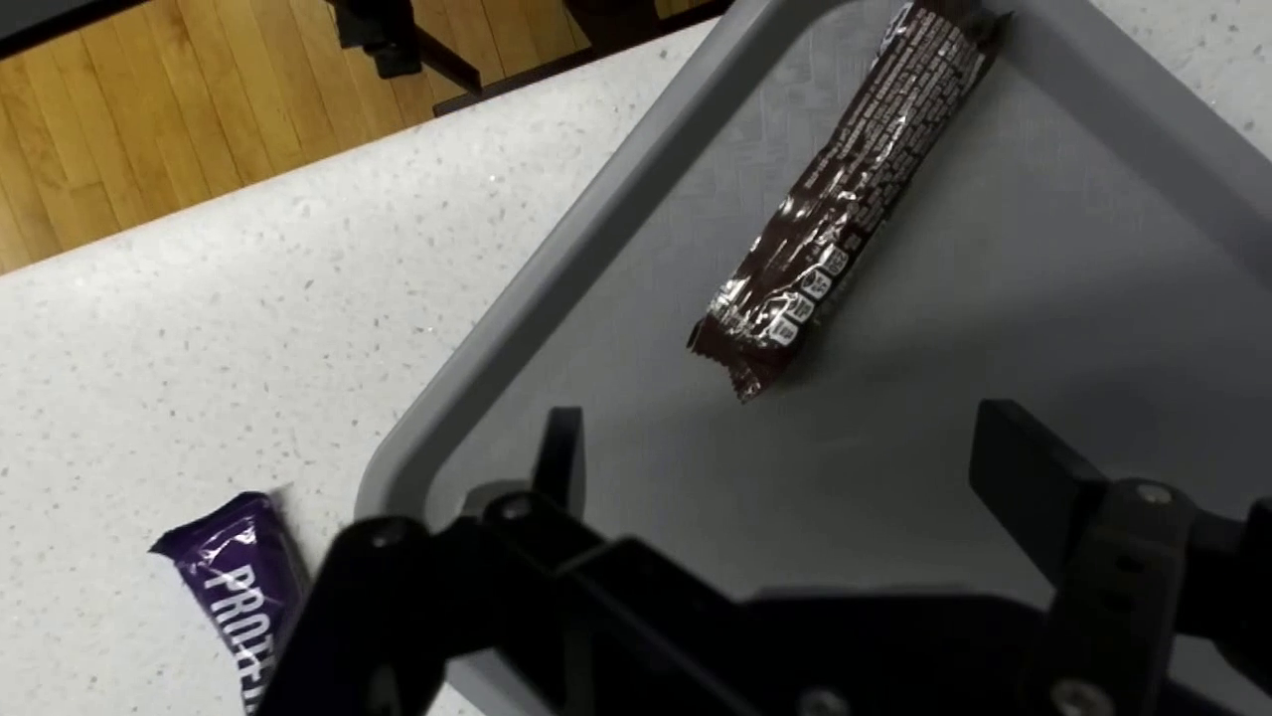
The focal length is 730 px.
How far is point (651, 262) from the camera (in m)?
0.251
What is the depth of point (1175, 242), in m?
0.231
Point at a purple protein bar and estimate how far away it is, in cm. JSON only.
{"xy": [238, 588], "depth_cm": 26.9}
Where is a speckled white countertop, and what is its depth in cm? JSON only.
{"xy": [249, 358], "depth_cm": 27.6}
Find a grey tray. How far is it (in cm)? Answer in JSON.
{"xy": [586, 260], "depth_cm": 24.3}
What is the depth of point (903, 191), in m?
0.215
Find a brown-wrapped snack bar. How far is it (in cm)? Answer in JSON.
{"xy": [845, 203], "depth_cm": 21.3}
